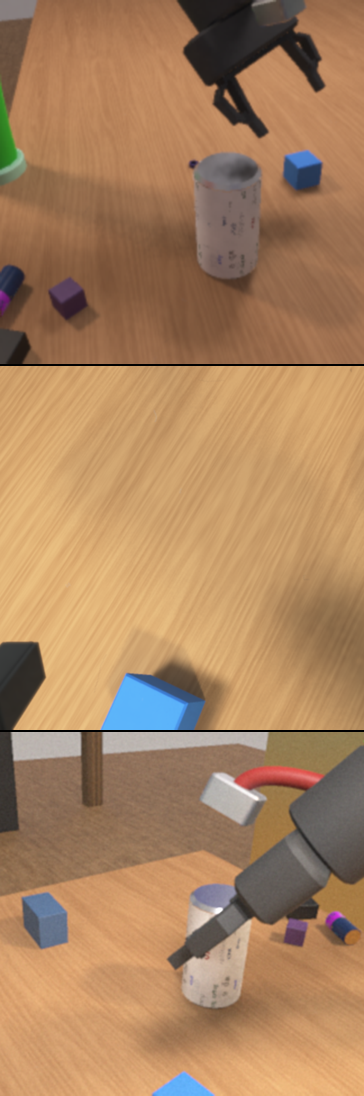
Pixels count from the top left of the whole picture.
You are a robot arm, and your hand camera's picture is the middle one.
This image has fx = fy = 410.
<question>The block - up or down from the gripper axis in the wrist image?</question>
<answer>down</answer>
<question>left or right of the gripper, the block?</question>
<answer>left</answer>
